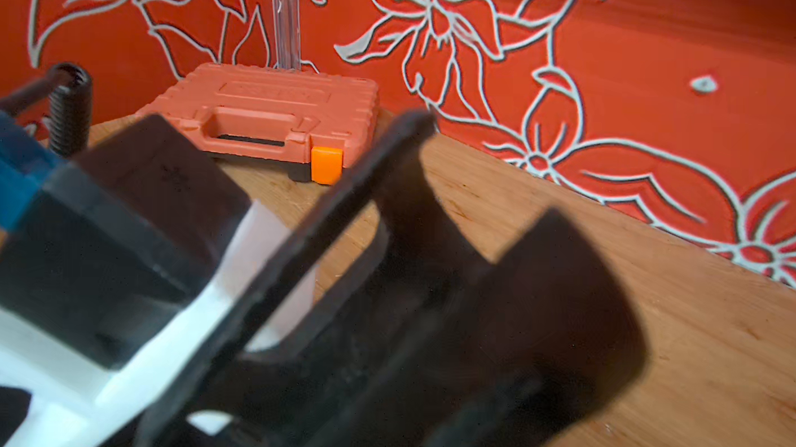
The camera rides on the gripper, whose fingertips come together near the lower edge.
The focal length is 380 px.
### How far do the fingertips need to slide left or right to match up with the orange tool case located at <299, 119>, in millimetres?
71 left

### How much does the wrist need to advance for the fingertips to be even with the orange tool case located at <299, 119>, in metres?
0.38

